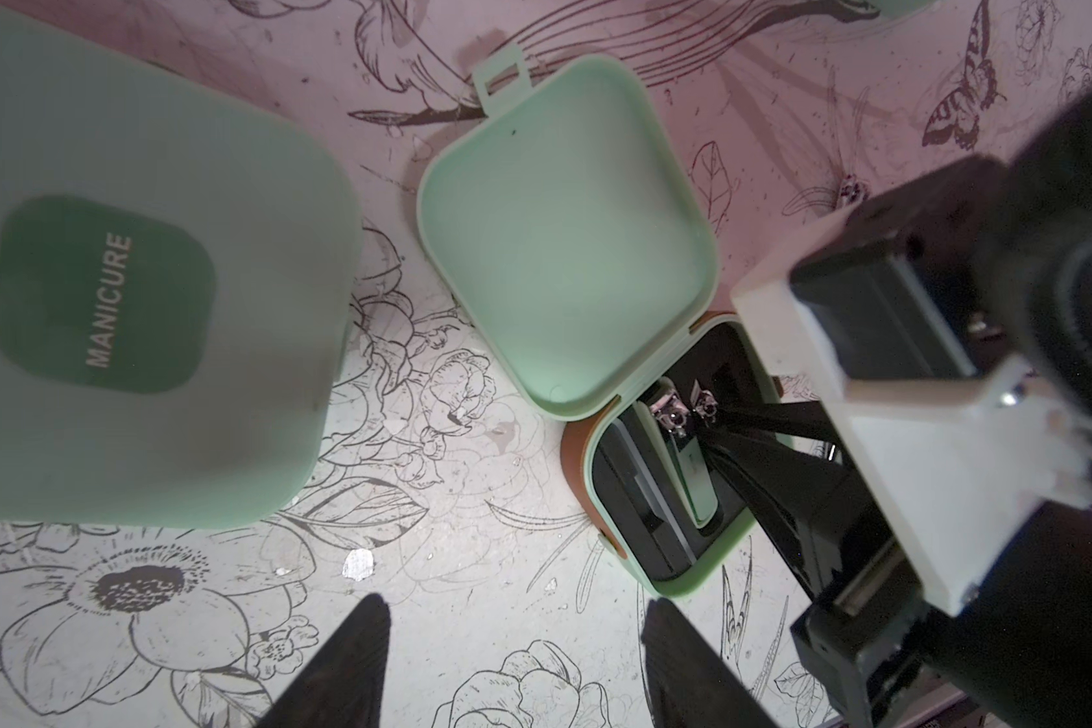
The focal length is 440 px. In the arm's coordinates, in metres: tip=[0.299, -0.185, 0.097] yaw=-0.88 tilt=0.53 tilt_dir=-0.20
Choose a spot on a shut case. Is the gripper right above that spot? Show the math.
Shut case: pixel (120, 297)
Spot straight below the gripper: (431, 482)
Error right in the picture: about -0.080 m
Error up in the picture: about 0.067 m
Picture right, in the arm's axes = (cos(yaw), sin(yaw)) = (cos(-0.88), sin(-0.88)) = (0.637, -0.771)
Picture up, in the arm's axes = (-sin(yaw), cos(yaw)) = (0.771, 0.637)
Move = error right * picture right + error up * picture up = -0.080 * (0.637, -0.771) + 0.067 * (0.771, 0.637) = (0.001, 0.104) m
Goal = tip + move = (0.299, -0.185) + (0.001, 0.104) = (0.300, -0.081) m
Distance to move = sqrt(0.001^2 + 0.104^2) = 0.104 m
Lined up (within 0.02 m)? 0.104 >= 0.02, so no
